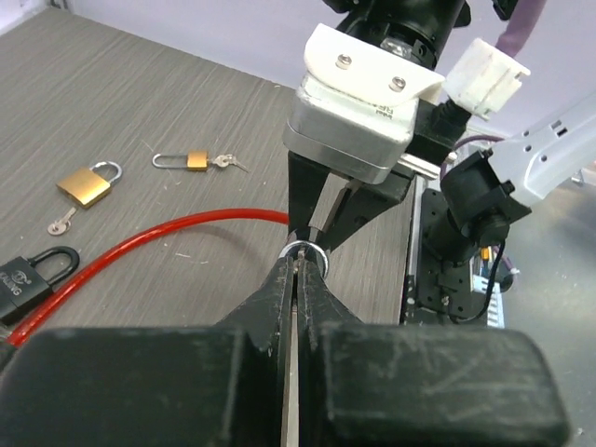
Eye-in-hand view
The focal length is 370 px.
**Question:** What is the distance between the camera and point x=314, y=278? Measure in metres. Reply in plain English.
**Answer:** The z-distance from the camera to point x=314, y=278 is 0.117 metres.

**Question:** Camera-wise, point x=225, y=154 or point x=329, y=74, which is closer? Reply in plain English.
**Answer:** In this photo, of point x=225, y=154 and point x=329, y=74, the one closer to the camera is point x=329, y=74.

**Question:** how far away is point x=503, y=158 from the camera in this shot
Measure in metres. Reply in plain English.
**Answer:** The distance between the camera and point x=503, y=158 comes out to 0.367 metres.

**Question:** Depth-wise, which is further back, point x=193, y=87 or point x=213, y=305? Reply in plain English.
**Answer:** When point x=193, y=87 and point x=213, y=305 are compared by camera distance, the farther is point x=193, y=87.

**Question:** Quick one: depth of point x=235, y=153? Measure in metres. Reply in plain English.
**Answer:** Looking through the camera, point x=235, y=153 is about 0.534 metres away.

